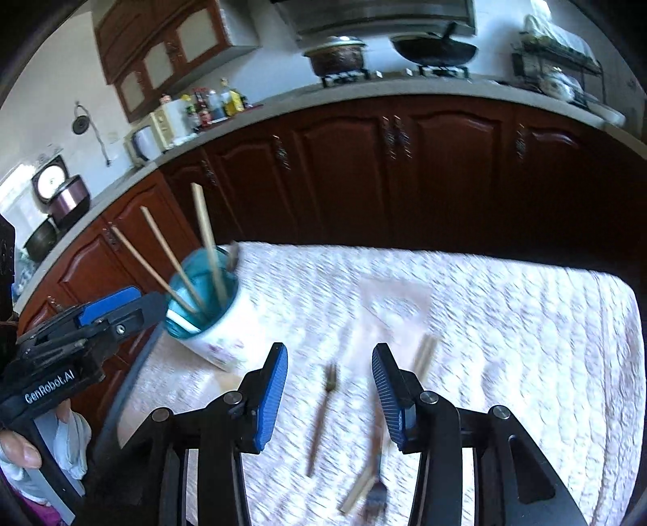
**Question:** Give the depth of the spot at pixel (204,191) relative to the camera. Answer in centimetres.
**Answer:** 107.9 centimetres.

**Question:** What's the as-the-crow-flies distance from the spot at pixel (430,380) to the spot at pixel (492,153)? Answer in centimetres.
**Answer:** 74.4 centimetres.

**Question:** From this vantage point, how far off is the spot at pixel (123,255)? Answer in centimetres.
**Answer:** 92.4 centimetres.

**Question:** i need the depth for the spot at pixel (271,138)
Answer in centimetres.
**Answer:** 78.9 centimetres.

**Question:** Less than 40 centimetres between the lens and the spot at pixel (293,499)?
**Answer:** Yes.

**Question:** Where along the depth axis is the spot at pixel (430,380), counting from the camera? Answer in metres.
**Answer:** 0.260 metres.

